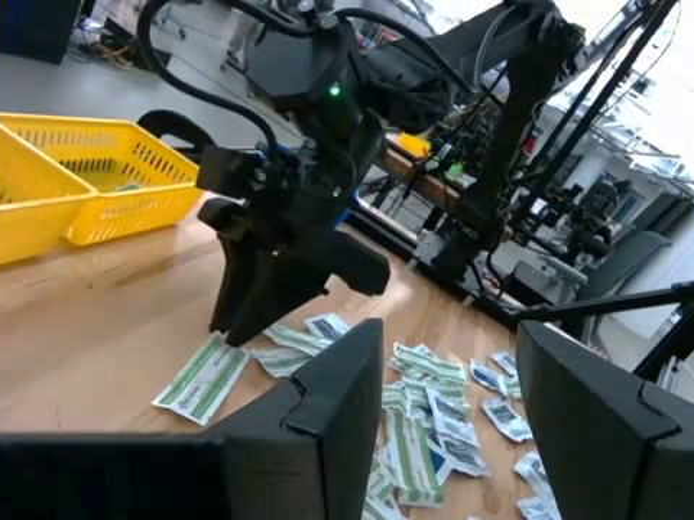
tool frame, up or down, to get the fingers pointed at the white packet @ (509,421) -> down
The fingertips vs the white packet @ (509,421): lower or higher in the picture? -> higher
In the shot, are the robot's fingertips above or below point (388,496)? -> above
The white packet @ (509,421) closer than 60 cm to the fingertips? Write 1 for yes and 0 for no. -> 1
